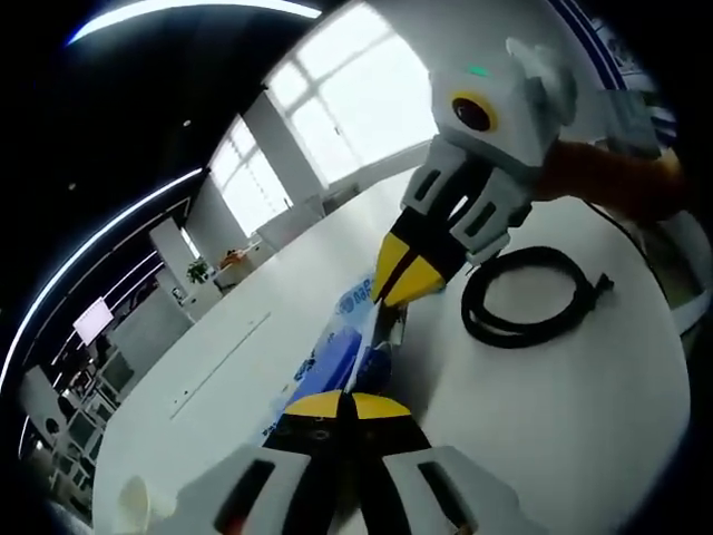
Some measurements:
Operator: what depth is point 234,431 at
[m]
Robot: 0.19
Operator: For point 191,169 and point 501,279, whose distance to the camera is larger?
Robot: point 191,169
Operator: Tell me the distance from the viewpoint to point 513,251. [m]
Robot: 0.22
